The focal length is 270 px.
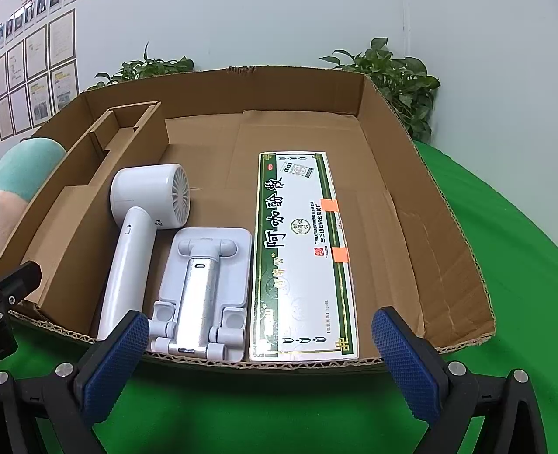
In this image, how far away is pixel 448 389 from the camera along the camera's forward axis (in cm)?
5.5

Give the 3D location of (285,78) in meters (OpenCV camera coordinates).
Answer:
(0.010, -0.178, 0.289)

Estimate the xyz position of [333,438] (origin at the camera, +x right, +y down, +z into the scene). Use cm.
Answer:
(3.2, 11.3, 11.0)

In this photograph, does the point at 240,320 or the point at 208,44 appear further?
the point at 208,44

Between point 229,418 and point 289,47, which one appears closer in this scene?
point 229,418

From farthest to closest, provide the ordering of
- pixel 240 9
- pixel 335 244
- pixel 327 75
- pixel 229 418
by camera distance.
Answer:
pixel 240 9 > pixel 327 75 > pixel 335 244 > pixel 229 418

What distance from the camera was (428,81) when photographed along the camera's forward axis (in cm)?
67.4

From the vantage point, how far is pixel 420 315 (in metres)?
0.163

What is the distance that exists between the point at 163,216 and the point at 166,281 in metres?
0.043

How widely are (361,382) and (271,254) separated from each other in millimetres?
101

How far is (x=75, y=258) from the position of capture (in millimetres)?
134

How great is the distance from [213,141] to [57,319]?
0.230 metres

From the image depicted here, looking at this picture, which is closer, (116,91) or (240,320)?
(240,320)

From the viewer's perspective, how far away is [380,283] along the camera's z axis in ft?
0.584

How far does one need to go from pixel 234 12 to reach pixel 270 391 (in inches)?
45.33

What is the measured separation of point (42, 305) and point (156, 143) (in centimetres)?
18.9

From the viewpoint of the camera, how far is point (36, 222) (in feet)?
0.498

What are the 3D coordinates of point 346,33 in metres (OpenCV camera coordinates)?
(0.276, -0.742, 0.816)

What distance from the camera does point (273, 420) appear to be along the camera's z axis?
12.0cm

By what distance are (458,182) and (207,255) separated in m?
0.556

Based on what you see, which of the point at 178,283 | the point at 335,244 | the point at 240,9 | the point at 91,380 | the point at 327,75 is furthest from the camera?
the point at 240,9

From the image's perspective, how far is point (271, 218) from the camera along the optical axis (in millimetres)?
197

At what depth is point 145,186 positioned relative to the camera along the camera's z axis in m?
0.160
